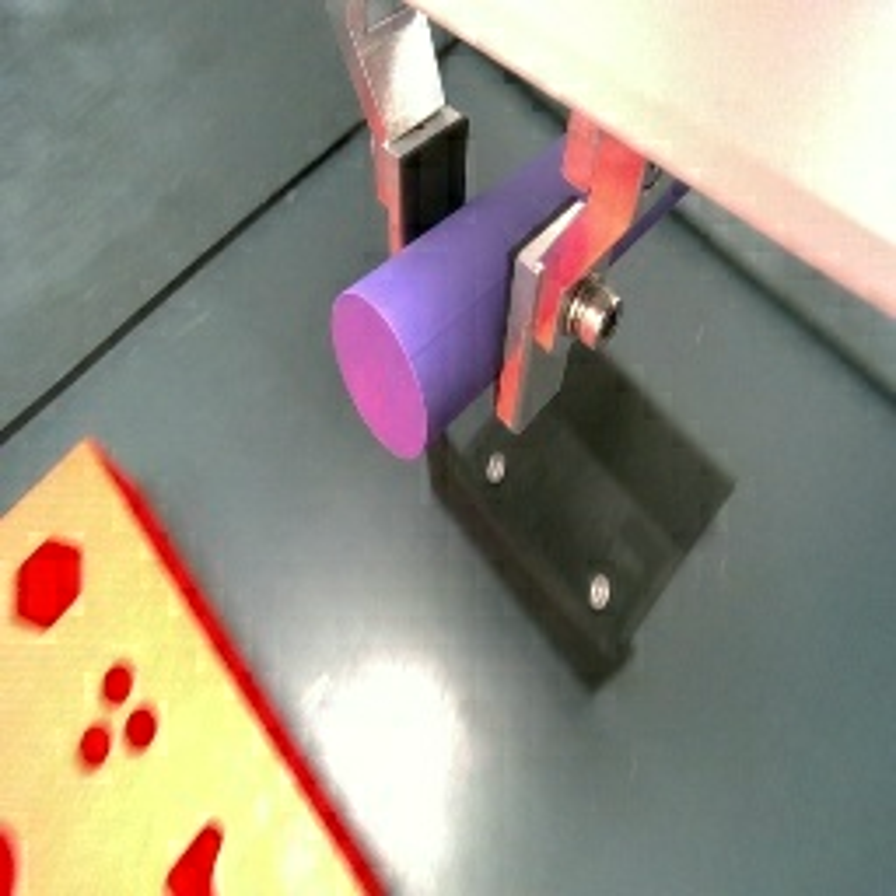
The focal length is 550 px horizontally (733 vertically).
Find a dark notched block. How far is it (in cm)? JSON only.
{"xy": [603, 481], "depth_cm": 31.1}
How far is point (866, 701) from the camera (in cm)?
27.3
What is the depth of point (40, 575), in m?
0.273
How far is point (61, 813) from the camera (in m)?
0.229
